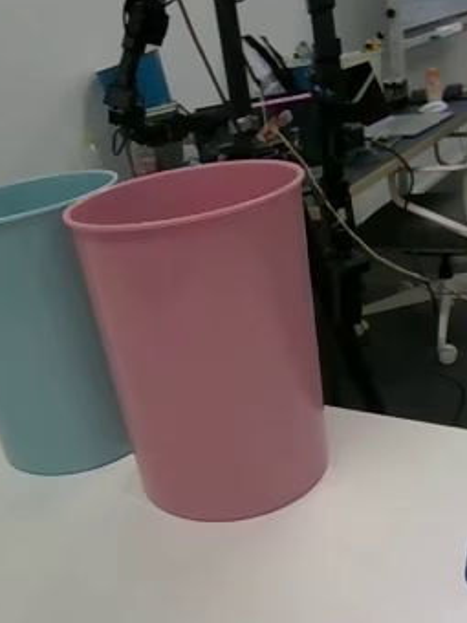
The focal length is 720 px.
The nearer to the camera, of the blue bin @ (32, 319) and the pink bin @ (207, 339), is the pink bin.
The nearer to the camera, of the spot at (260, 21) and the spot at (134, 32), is the spot at (134, 32).
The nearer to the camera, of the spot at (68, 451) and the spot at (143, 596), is the spot at (143, 596).
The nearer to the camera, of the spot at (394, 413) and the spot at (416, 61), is the spot at (394, 413).
